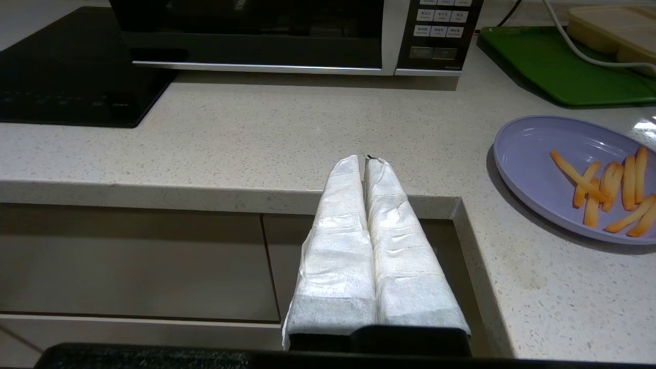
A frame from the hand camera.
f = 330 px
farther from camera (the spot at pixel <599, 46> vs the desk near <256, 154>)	spot at pixel <599, 46>
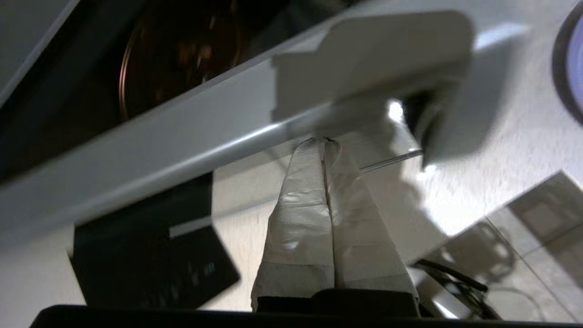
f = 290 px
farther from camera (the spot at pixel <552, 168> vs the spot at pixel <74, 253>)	spot at pixel <74, 253>
